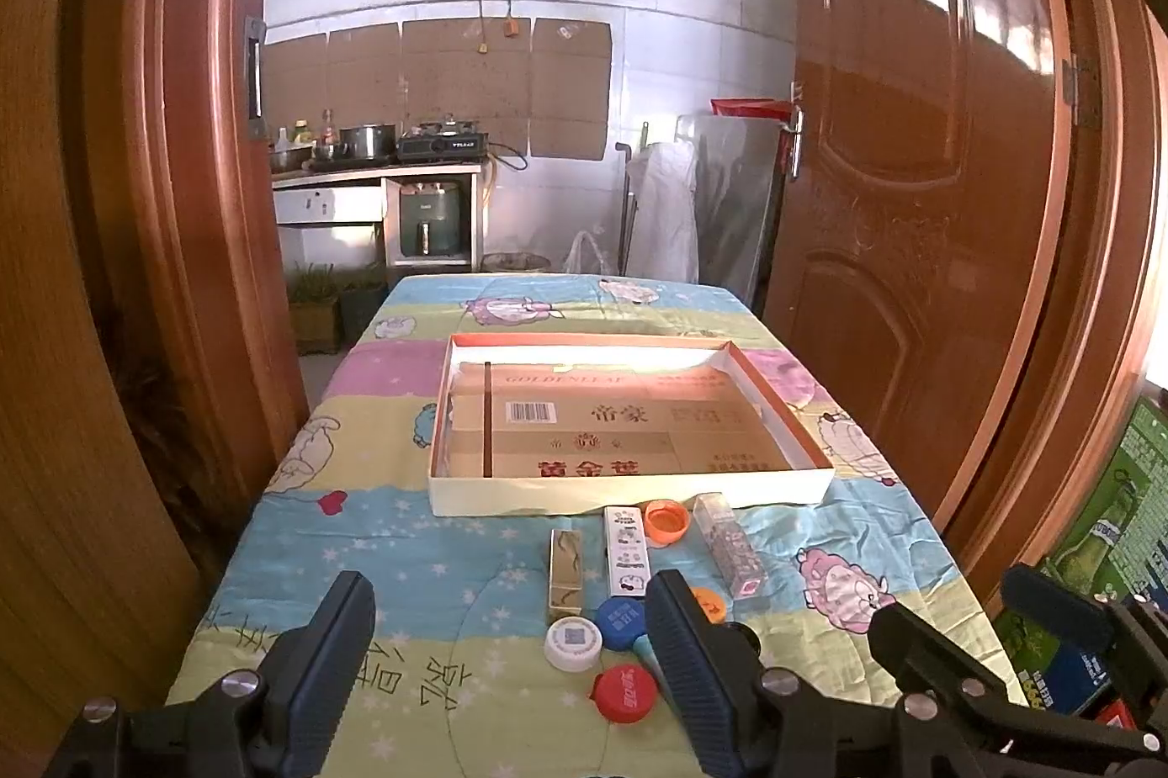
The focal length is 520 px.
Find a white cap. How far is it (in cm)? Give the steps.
Pixel: (570, 641)
Endpoints: (544, 644), (602, 644)
Apparent size = 602 - 544 = 58 px
Real size ≈ 3.0 cm
Depth = focal length × real size / apparent size = 520 × 3.0 / 58 = 26.9 cm
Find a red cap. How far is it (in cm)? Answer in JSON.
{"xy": [627, 690], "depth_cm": 22.8}
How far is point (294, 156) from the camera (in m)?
1.598
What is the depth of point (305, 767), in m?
0.067
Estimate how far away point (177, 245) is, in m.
0.245
